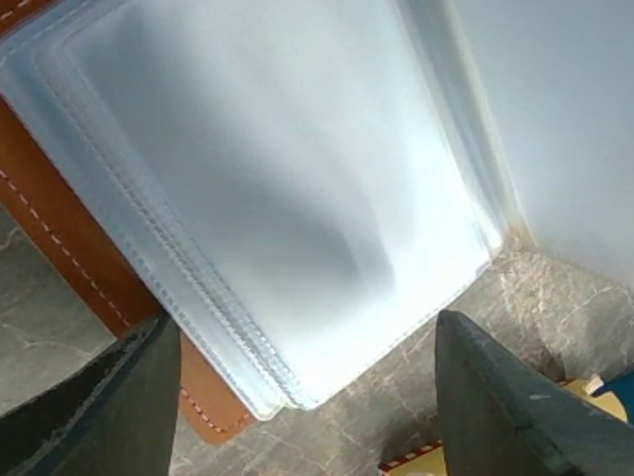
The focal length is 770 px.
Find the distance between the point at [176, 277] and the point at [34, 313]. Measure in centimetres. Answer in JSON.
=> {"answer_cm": 2.7}
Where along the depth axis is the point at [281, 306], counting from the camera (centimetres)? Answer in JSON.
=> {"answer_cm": 14.9}
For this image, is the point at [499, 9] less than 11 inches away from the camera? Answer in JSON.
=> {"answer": true}
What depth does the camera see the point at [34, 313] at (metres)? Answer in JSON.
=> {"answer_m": 0.141}
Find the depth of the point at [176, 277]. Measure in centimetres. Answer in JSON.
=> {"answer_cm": 13.9}
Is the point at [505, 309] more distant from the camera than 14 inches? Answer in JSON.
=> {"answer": false}
